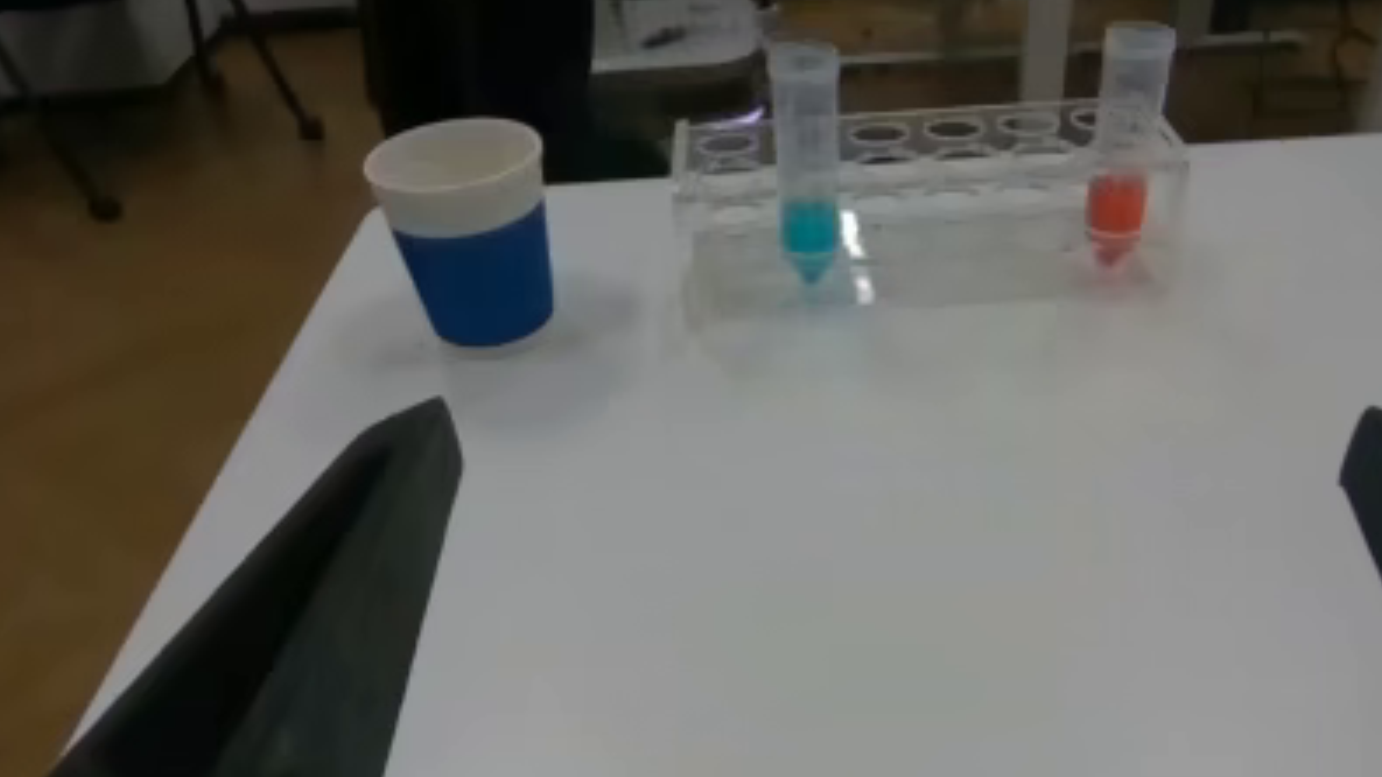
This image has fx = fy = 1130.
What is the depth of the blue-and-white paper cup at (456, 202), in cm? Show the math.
True size ~ 10.2 cm
Opposite edges: (450, 124), (467, 344)
Size in the image = sqrt((467 - 450)**2 + (344 - 124)**2) = 221 px
Depth = focal length * true size / size in the image = 1130 * 10.2 / 221 = 52.2 cm
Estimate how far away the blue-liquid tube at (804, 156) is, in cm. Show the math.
True size ~ 10.6 cm
Opposite edges: (802, 43), (807, 281)
Size in the image = sqrt((807 - 802)**2 + (281 - 43)**2) = 238 px
Depth = focal length * true size / size in the image = 1130 * 10.6 / 238 = 50.3 cm
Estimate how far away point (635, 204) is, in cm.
64.9
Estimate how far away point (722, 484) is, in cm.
45.8
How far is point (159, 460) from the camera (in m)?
1.690
